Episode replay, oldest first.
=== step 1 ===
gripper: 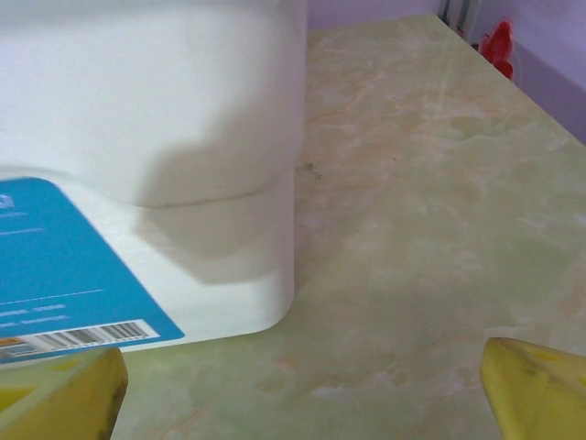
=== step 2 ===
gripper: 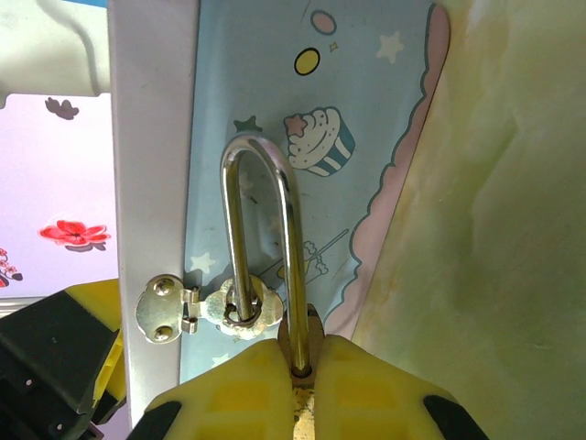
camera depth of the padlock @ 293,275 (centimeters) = 7.8
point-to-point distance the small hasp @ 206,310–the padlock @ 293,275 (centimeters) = 3.9
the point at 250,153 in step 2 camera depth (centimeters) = 8.5
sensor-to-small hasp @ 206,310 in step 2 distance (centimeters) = 10.4
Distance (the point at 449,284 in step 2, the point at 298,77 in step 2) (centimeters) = 6.0
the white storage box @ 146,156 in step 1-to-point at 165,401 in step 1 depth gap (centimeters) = 8.3
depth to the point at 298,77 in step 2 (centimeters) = 8.0
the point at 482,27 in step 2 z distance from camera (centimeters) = 7.7
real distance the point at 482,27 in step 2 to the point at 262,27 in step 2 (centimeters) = 4.8
